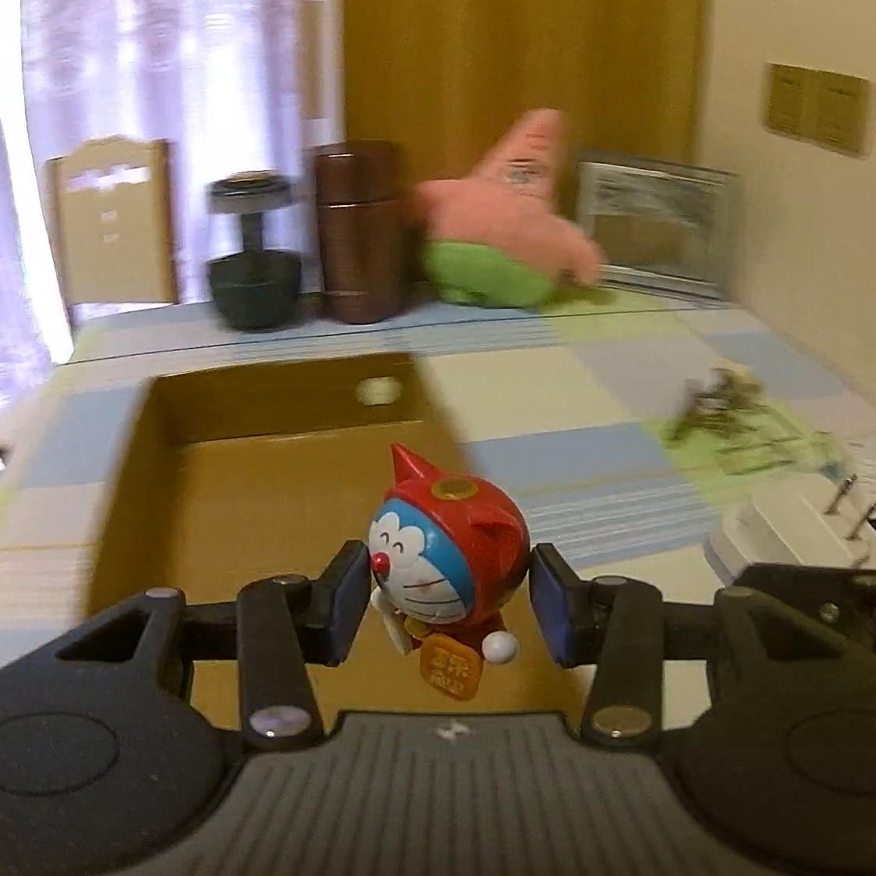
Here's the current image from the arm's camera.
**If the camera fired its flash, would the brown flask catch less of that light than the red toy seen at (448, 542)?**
Yes.

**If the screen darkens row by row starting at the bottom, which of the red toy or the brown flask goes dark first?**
The red toy.

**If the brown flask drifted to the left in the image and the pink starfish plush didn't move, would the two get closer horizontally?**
No.

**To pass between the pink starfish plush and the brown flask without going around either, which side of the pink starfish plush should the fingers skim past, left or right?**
Left.

